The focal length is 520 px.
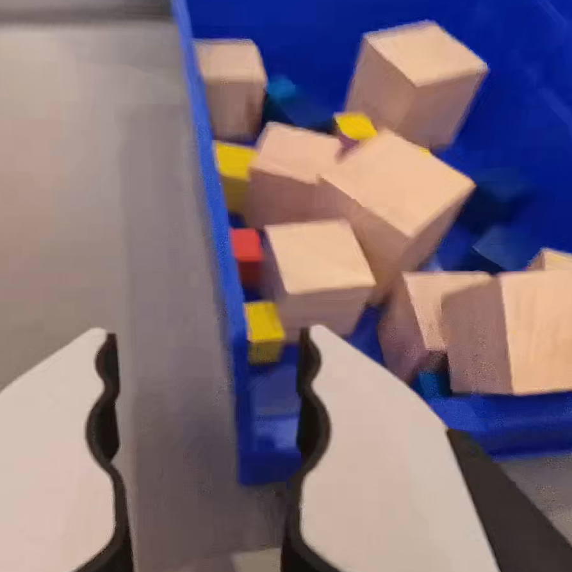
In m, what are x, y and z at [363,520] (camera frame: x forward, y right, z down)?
(0.072, 0.011, 0.034)

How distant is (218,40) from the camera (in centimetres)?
34.7

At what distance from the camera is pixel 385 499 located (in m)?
0.08

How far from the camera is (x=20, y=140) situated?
0.32 metres

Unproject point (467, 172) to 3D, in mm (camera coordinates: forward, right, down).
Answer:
(358, 109, -65)

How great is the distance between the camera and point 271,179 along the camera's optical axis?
26.8cm

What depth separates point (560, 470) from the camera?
22.8 centimetres

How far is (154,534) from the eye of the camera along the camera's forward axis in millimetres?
180

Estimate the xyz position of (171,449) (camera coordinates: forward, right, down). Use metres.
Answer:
(0.203, -0.049, 0.070)

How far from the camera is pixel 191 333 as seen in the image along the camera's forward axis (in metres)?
0.24

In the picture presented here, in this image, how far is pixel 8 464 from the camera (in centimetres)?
7.5

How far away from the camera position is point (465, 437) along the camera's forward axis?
9.2 cm
